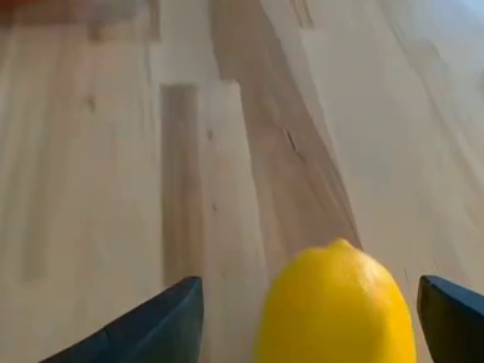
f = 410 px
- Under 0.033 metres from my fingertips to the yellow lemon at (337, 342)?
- Yep
